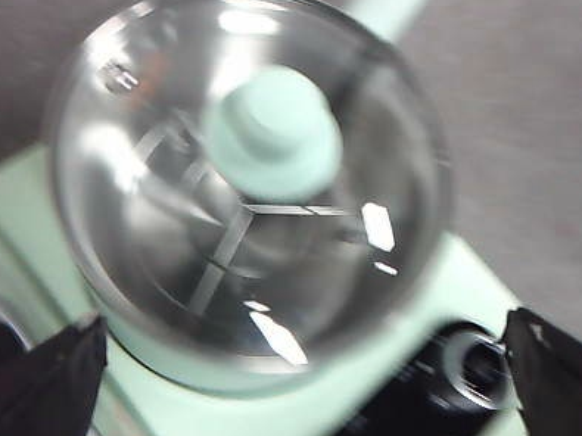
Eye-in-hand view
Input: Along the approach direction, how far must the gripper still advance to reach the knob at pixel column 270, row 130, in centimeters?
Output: I'd say 10.5 centimeters.
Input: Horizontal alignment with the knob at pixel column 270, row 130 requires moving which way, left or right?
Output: Pretty sure it's left.
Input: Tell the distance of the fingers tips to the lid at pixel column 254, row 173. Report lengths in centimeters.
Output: Roughly 11.3 centimeters.
